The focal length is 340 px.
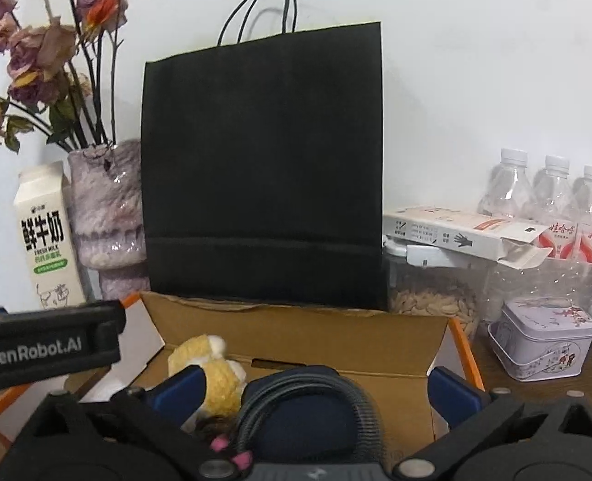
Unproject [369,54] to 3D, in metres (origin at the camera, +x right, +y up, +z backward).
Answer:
(0.057, 0.155, -0.247)

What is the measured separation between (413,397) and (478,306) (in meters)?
0.117

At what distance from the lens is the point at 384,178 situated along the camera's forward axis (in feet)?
1.293

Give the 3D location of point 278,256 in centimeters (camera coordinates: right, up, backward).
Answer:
(-1.7, -1.5, -32.2)

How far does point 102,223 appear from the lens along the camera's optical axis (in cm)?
34.6

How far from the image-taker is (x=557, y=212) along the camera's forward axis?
1.060 ft

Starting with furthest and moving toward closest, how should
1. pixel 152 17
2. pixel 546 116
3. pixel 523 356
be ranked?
pixel 152 17
pixel 546 116
pixel 523 356

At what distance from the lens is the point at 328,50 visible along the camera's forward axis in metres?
0.260

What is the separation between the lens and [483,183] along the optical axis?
367 mm

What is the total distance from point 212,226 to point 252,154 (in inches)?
3.25

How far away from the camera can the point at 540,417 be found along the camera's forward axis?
62 mm

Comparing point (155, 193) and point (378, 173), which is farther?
point (155, 193)

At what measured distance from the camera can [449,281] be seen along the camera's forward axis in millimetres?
309

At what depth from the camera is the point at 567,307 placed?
0.939ft

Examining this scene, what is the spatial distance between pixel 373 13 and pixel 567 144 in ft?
0.950

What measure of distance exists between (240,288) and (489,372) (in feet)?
0.895

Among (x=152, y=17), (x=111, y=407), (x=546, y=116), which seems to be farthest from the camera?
(x=152, y=17)

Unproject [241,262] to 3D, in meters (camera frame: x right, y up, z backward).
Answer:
(-0.053, -0.022, -0.334)

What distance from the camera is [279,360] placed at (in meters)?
0.325

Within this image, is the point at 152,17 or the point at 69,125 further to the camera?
the point at 152,17

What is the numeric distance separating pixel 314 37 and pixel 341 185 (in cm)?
13.7

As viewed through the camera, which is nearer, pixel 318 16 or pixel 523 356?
pixel 523 356

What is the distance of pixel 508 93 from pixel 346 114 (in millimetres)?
232
